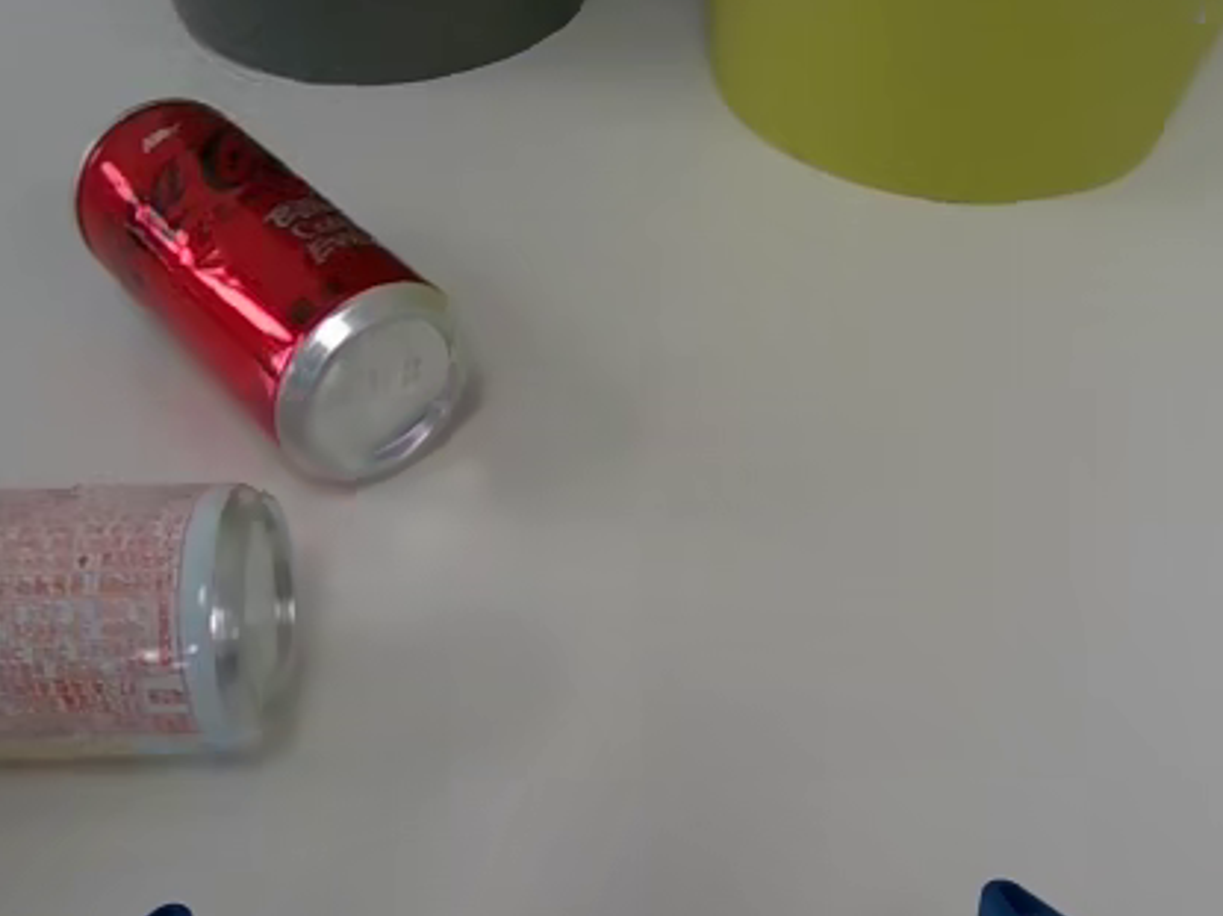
What does the red can at 343,357 measure across? Answer in cm. Tell me briefly.
Measured across, the red can at 343,357 comes to 4.6 cm.

Which is further off, the slim pale pink can at 89,619 or the red can at 343,357? Use a full sentence.
Of the two, the slim pale pink can at 89,619 and the red can at 343,357, the farther is the red can.

If you measured the red can at 343,357 with a tape, what would you get along its longest side? Answer in cm. Use a full sentence.
In the real world, the longest dimension of the red can at 343,357 is about 11.1 cm.

